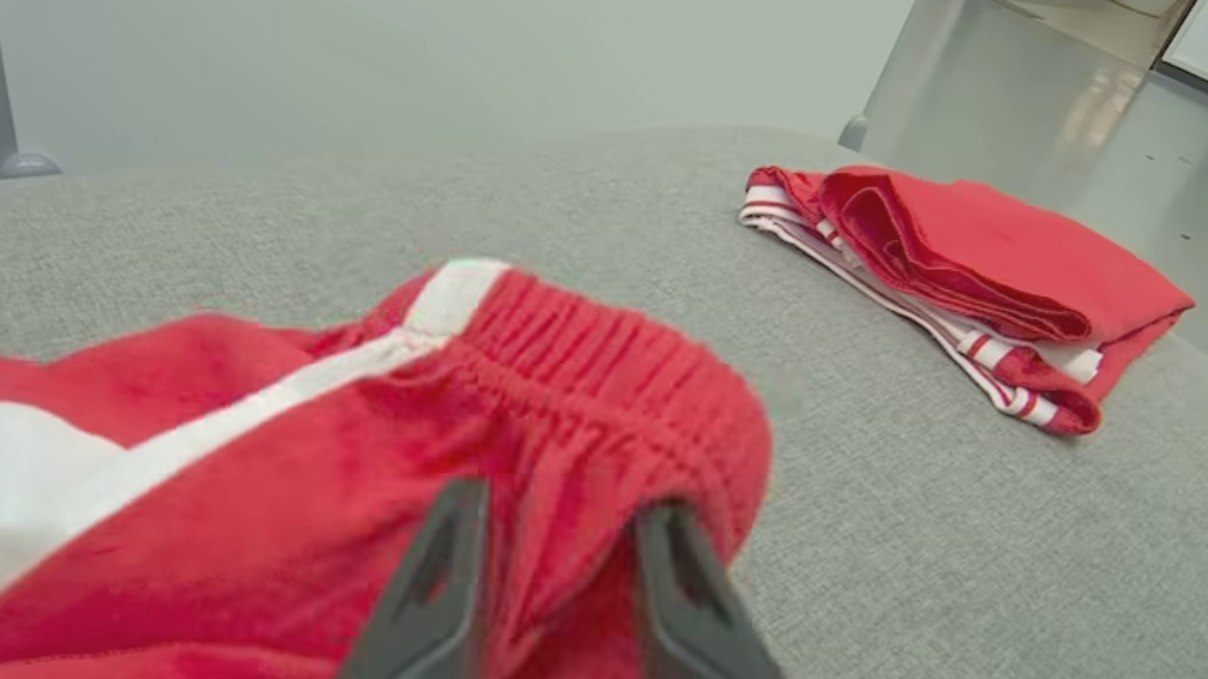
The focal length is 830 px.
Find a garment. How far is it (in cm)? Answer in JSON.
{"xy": [1032, 295], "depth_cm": 33.1}
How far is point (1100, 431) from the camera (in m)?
0.339
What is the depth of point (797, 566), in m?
0.235
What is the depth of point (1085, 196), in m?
2.072
